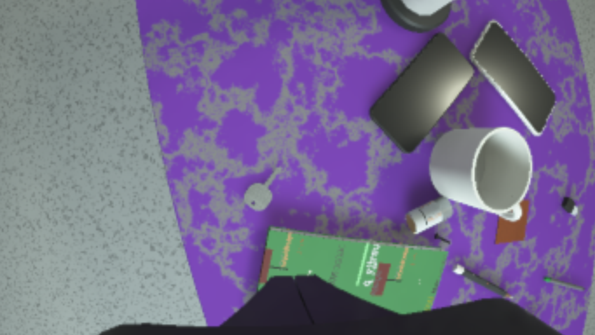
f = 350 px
Operator: How far must the end effector travel sideways and vertically to aim directly at the mug?
Robot: 26.7cm to the right; 1.5cm up
Operator: lateral delta fingertips to the phone at (421, 93)
Robot: 17.0cm to the right
Operator: how far is the hand from the pencil at (480, 281) at the finger tips
Robot: 39.6cm
Operator: left/right + up/down from the tool axis to the phone at (513, 75)
Robot: 31.7cm to the right; 13.3cm up
Operator: Tell the distance of the fingers tips to the tile.
Robot: 42.2cm
Operator: The gripper must shift which way to line up with the book, left or right?
Robot: Right
Operator: Given the gripper's current pointing direction, how far ahead of the fingertips is the book?
Robot: 23.8cm
